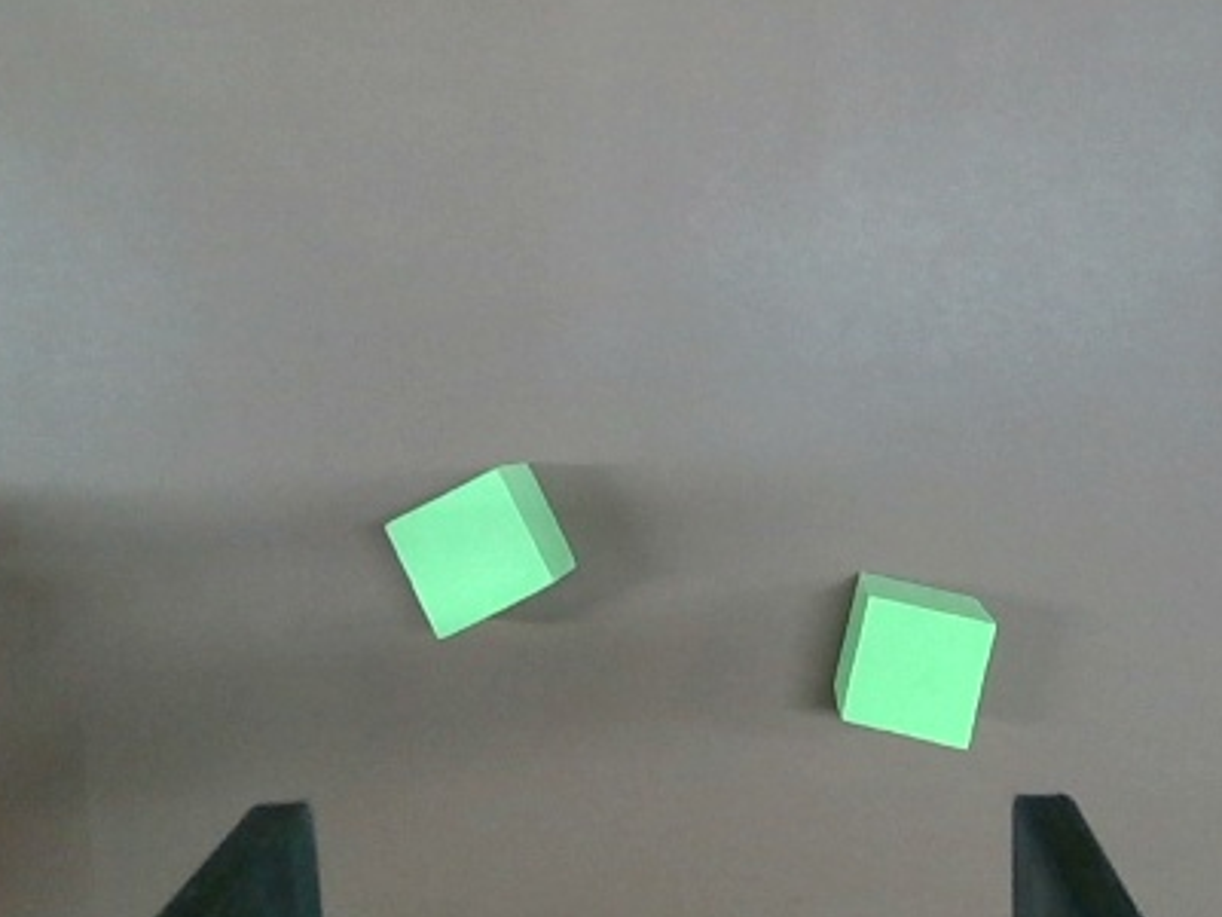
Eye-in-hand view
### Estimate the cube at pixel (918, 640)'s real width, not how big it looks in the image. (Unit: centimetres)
6.7 centimeters

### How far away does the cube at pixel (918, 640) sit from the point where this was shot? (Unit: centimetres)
54.2 centimeters

